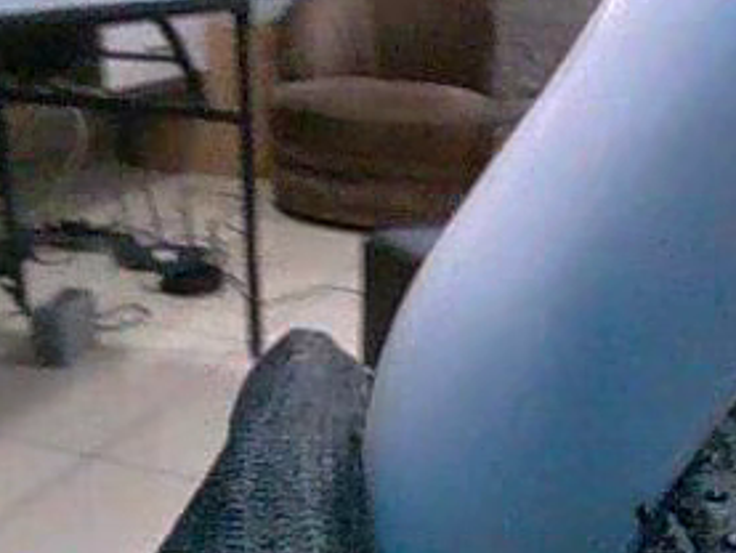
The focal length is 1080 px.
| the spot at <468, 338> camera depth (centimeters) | 7.0 |
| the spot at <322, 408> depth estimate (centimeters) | 8.0 |
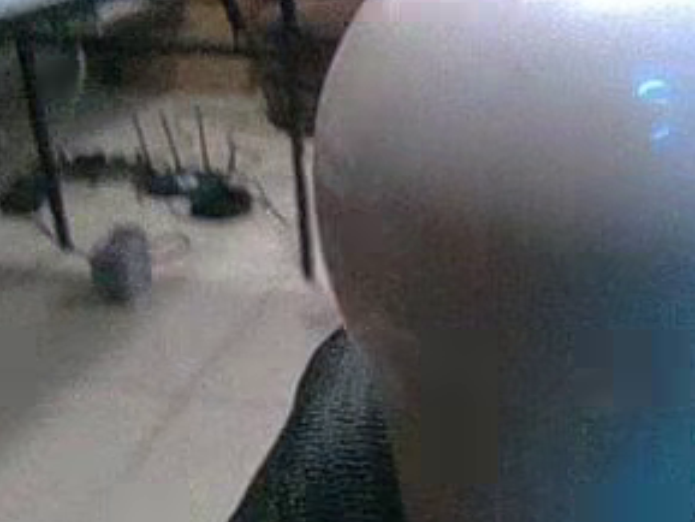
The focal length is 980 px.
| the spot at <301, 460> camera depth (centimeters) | 6.5 |
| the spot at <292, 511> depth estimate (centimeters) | 6.2 |
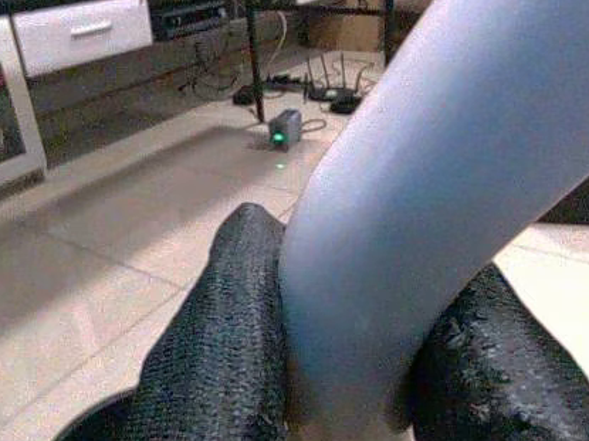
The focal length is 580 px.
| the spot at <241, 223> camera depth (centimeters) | 8.3 |
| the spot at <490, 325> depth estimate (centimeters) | 6.4 |
